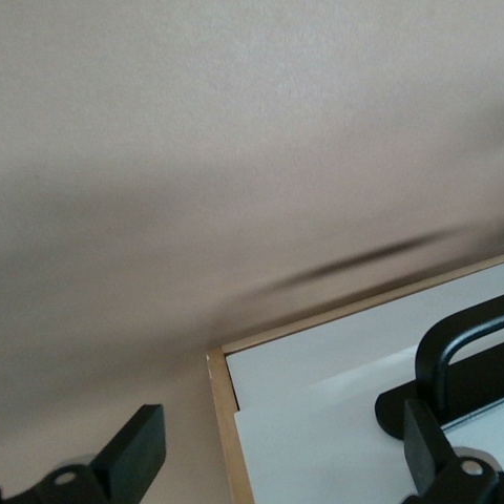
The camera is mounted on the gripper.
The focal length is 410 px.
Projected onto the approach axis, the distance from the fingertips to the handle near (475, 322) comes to 0.010 m.
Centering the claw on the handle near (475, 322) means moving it 0.079 m right and 0.033 m up.
